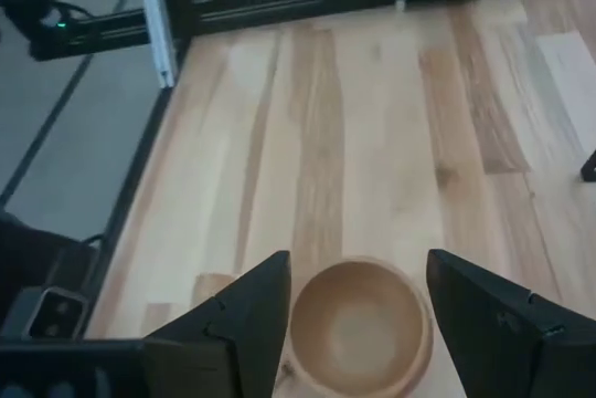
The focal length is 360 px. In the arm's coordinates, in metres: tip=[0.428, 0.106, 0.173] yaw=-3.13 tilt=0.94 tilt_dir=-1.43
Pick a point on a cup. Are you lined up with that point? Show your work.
Cup: at (355, 325)
Going straight down, the gripper lands at: (381, 360)
Offset right in the picture ≈ -0.017 m
Offset up in the picture ≈ 0.024 m
Picture right, in the arm's axes = (cos(yaw), sin(yaw)) = (cos(-3.13), sin(-3.13)) = (-1.000, -0.012)
Picture up, in the arm's axes = (-sin(yaw), cos(yaw)) = (0.012, -1.000)
Move = offset right × picture right + offset up × picture up = -0.017 × (-1.000, -0.012) + 0.024 × (0.012, -1.000) = (0.017, -0.024) m
Target = tip + move = (0.428, 0.106) + (0.017, -0.024) = (0.445, 0.082) m
Distance to move = √(0.017² + (-0.024)²) = 0.029 m
Lined up (within 0.02 m)? 0.029 ≥ 0.02, so no
